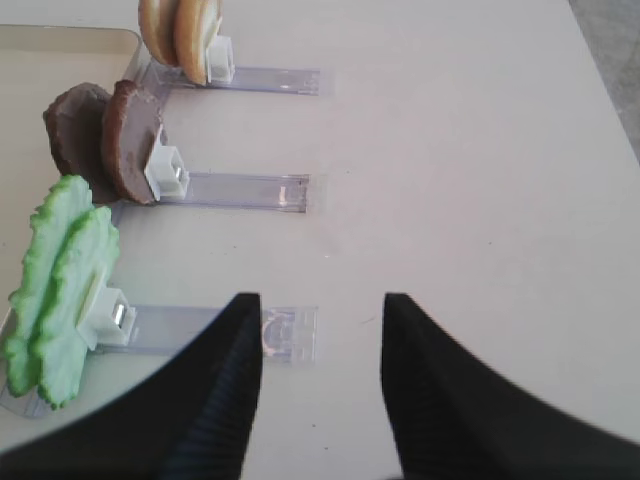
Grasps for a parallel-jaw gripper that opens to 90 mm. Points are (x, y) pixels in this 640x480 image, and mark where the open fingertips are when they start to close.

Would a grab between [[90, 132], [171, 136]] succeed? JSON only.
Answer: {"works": true}

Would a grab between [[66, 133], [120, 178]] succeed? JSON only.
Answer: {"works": false, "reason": "slips"}

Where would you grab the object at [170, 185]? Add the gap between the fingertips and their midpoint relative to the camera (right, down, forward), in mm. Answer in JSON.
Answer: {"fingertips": [[91, 137], [169, 133]], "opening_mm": 56, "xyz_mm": [-140, -65, 358]}

